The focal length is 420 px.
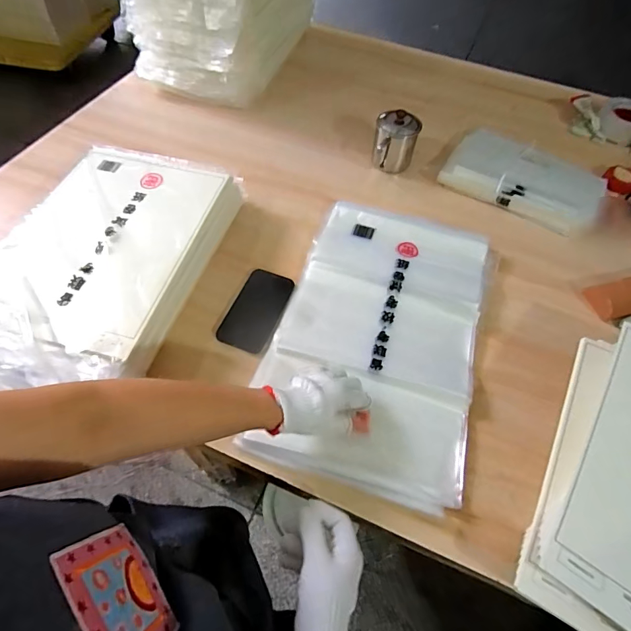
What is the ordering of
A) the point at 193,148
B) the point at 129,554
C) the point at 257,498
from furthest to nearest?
the point at 257,498, the point at 193,148, the point at 129,554

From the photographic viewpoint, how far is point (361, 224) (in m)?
0.79

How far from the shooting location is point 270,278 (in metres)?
0.72

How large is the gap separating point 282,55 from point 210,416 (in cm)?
99.8

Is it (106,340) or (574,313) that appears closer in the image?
(106,340)

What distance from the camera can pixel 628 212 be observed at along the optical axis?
838mm

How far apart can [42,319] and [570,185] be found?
0.96 m

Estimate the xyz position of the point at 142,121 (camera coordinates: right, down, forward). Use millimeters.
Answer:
(-405, -455, 979)

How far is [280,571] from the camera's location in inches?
46.43

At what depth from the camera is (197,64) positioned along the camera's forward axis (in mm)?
924

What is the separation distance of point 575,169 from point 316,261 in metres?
0.60

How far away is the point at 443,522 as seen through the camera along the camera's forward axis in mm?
519

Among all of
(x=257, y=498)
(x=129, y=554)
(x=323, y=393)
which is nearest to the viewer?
(x=129, y=554)

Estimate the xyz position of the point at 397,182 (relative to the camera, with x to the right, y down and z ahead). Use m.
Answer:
(0.171, -0.276, 0.868)

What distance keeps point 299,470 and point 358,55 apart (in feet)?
3.48

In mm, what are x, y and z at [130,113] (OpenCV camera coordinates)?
(-441, -481, 994)

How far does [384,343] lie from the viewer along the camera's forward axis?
0.65 meters

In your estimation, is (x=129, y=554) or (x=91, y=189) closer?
(x=129, y=554)

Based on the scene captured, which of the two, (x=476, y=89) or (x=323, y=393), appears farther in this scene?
(x=476, y=89)

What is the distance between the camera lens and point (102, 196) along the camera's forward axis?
0.70 metres

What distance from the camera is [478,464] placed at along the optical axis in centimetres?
56.3

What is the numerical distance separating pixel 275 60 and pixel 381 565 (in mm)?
1386

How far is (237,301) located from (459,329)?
361mm
